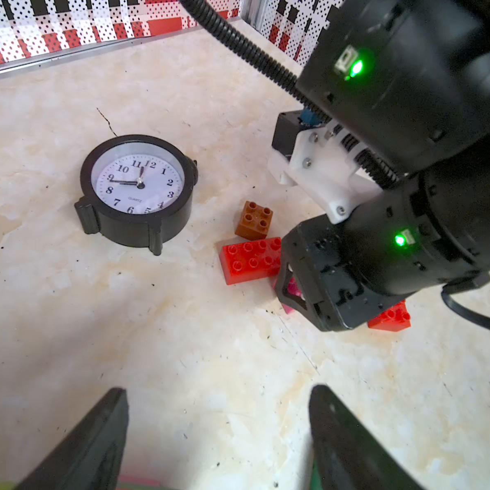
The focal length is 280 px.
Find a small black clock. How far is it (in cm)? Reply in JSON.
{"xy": [140, 177], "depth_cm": 27.8}
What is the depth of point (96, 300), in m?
0.242
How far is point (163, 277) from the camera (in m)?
0.262
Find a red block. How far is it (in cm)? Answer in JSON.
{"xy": [252, 259], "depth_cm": 26.2}
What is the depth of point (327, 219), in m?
0.180
